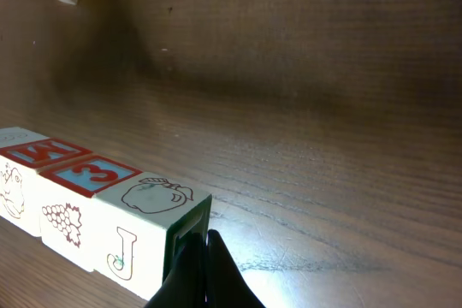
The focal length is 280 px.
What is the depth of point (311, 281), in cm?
19.1
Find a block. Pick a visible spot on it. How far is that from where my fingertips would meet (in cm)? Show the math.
Where the fingertips would meet: pixel (197, 254), depth ≈ 9.5 cm
Block: pixel (22, 159), depth ≈ 11.5 cm
Ahead = object depth − fingertip depth = 11.5 − 9.5 = 2.0 cm
Right of the fingertips ≈ -7.3 cm
Down from the fingertips ≈ -3.2 cm
Distance = √(ahead² + right² + down²) = √(2.0² + (-7.3)² + (-3.2)²) = 8.2 cm
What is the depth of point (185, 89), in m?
0.23
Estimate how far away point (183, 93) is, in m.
0.23
